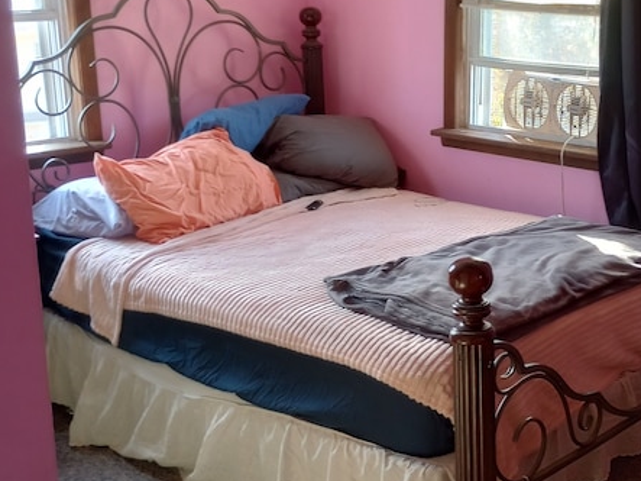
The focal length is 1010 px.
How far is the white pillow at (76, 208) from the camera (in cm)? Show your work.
Opposite edges: (34, 225), (131, 223)
Actual size ≈ 33.4 cm
Apparent size = √((131 - 34)² + (225 - 223)²) = 97 px
Depth = focal length · actual size / apparent size = 1010 · 33.4 / 97 = 347.8 cm
